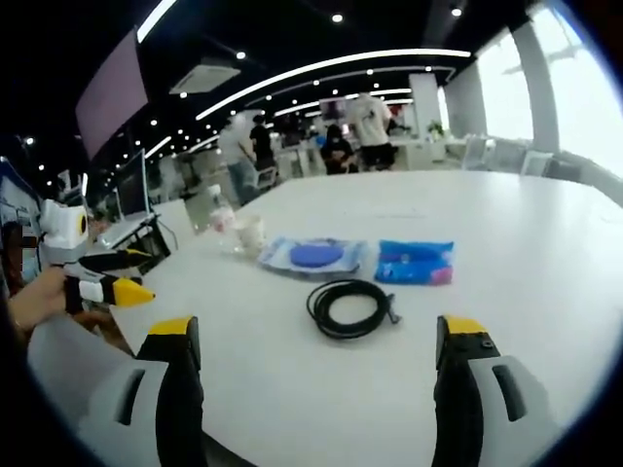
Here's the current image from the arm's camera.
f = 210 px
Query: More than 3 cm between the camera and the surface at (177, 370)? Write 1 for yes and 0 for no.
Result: 1
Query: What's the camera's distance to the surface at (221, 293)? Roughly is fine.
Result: about 36 cm
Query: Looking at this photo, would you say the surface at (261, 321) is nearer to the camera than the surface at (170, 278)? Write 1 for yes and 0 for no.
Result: 1
